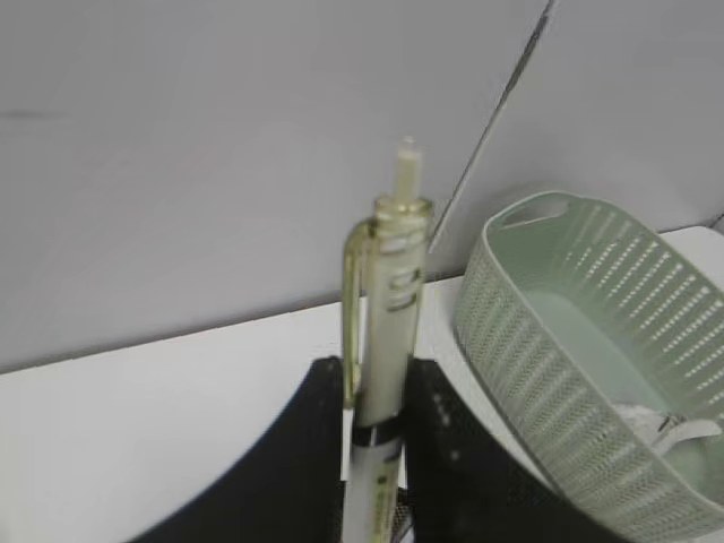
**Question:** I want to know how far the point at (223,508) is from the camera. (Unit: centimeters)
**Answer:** 6.7 centimeters

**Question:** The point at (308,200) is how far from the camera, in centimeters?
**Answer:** 31.9 centimeters

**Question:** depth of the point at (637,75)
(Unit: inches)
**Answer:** 14.4 inches

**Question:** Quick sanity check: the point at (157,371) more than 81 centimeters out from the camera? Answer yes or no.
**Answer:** no

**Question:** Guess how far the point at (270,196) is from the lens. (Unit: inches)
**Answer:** 11.9 inches

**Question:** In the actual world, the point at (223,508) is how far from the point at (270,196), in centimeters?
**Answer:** 24.5 centimeters

